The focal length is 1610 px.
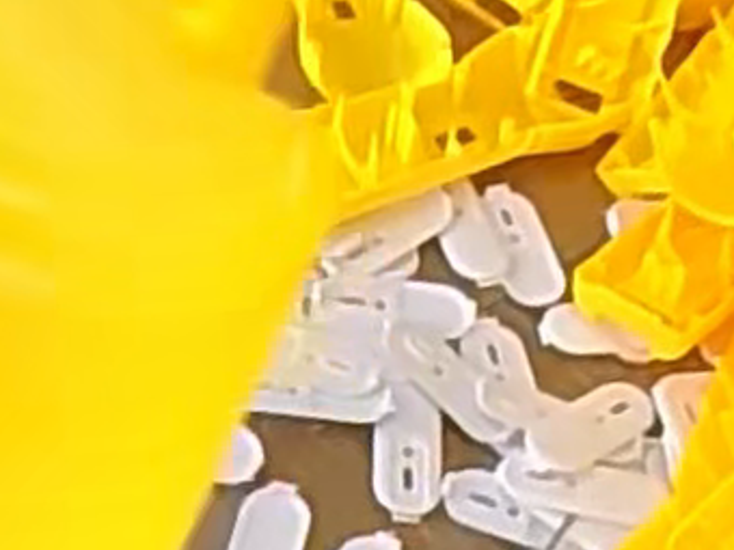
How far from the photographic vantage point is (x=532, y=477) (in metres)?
0.470

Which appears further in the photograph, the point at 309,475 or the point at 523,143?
the point at 523,143

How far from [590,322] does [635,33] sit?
0.377 ft

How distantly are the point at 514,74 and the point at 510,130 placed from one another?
34mm

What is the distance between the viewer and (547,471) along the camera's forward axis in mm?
470

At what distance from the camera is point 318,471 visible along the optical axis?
0.468 meters

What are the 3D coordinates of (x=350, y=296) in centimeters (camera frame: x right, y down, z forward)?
(-0.5, 0.7, 50.7)

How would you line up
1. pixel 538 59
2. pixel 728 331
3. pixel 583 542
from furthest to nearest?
pixel 538 59, pixel 728 331, pixel 583 542

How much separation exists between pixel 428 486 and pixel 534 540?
34 millimetres

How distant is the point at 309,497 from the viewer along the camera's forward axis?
1.517 feet

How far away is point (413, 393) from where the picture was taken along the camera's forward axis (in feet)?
1.591

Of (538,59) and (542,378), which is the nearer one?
(542,378)

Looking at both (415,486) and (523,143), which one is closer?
(415,486)

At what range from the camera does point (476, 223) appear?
53.9 centimetres

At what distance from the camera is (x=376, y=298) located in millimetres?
507

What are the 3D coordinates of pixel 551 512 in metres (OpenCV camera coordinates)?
(0.053, 0.068, 0.464)

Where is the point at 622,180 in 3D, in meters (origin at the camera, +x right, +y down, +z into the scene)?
(0.085, -0.031, 0.543)

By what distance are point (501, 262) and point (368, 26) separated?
120 mm

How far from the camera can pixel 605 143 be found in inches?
22.23

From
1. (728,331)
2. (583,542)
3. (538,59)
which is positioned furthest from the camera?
(538,59)

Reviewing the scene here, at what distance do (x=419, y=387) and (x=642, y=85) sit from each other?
0.153 metres

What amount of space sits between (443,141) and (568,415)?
0.110 metres

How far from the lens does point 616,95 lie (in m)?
0.567
